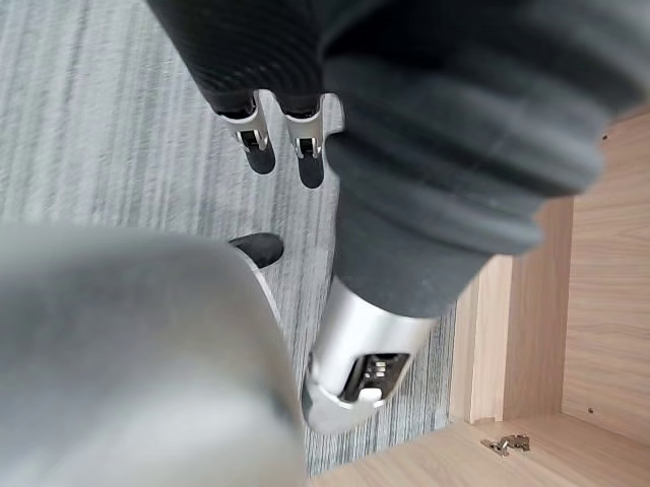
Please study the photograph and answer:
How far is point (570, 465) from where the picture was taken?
0.505 m

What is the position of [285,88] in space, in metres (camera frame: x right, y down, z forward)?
(-0.012, -0.046, 0.084)

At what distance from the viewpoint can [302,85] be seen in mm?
81

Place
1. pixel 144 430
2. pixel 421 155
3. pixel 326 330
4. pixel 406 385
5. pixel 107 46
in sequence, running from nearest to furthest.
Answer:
pixel 421 155 → pixel 326 330 → pixel 144 430 → pixel 107 46 → pixel 406 385

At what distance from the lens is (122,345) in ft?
0.425

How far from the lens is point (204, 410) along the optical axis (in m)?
0.131

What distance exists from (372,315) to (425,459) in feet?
2.061

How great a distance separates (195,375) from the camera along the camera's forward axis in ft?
0.444

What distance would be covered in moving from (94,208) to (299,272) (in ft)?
1.052

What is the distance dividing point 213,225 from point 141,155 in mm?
144

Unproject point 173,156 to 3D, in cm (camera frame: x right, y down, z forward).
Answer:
(-24.7, -16.5, 50.0)

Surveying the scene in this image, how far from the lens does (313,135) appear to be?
13.9cm

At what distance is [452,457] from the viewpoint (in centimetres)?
56.7

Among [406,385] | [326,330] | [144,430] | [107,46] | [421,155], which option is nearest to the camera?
[421,155]

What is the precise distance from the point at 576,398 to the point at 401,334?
0.871 metres

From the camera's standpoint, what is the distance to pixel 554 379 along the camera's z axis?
2.337ft

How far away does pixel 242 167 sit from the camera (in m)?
0.542

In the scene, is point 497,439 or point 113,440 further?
point 497,439

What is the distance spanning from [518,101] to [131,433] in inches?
5.84

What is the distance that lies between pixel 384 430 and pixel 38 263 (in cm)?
65.6

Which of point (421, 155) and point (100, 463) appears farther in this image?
point (100, 463)

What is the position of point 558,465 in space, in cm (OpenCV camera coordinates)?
(36.4, 32.6, 50.5)

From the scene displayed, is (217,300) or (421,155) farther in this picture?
(217,300)
